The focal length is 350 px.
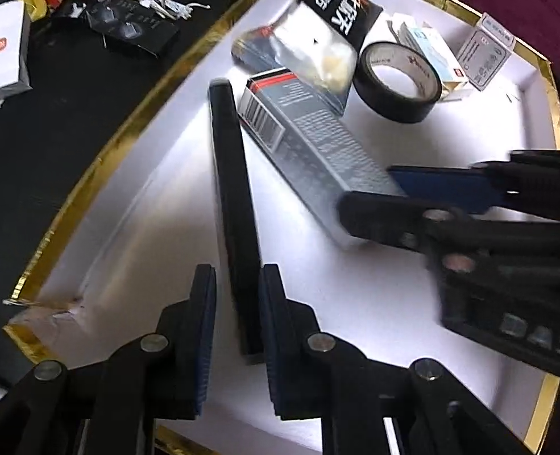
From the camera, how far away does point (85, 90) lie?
0.586 m

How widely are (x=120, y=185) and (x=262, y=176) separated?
70 mm

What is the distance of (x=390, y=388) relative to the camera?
7.3 centimetres

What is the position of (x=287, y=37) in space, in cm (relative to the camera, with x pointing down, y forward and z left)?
(-10.4, 17.2, -0.6)

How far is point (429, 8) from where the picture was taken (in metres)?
0.221

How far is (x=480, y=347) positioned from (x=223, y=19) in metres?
0.227

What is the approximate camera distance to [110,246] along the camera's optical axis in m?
0.147

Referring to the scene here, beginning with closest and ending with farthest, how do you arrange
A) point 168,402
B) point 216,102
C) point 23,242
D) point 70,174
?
1. point 168,402
2. point 216,102
3. point 23,242
4. point 70,174

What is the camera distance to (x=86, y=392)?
2.58 inches

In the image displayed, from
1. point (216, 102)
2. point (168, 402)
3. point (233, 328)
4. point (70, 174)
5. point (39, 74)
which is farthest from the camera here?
point (39, 74)

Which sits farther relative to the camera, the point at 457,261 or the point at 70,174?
the point at 70,174

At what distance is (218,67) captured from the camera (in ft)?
0.583

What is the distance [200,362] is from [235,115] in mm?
128

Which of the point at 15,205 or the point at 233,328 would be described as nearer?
the point at 233,328

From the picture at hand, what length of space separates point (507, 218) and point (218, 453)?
189mm

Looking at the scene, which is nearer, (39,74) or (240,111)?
(240,111)

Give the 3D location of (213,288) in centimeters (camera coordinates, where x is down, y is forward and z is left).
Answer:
(2.0, 11.1, 2.1)

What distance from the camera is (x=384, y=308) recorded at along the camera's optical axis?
0.526 ft

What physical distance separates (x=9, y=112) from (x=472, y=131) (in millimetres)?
805

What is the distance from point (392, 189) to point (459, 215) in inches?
2.09

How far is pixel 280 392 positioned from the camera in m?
0.073

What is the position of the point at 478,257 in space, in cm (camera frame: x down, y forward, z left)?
(0.9, 8.2, -5.2)

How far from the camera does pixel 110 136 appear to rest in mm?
557
